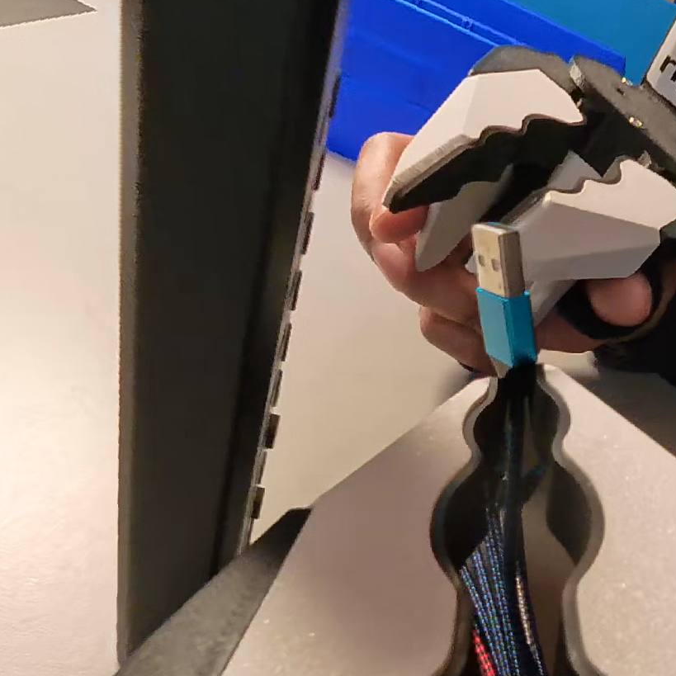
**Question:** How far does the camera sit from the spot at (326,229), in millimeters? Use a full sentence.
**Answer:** Relative to the camera, the spot at (326,229) sits at a depth of 399 mm.

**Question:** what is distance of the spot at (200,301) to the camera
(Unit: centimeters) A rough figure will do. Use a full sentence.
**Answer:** The distance between the lens and the spot at (200,301) is 11 cm.

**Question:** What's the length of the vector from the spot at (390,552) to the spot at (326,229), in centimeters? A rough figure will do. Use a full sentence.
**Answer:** From the spot at (390,552) to the spot at (326,229) it is 33 cm.

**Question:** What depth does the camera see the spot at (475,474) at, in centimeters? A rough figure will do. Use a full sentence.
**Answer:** From the viewpoint of this photo, the spot at (475,474) is 10 cm away.

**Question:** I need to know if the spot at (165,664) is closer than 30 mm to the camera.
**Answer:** no

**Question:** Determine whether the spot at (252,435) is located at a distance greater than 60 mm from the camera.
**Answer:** yes

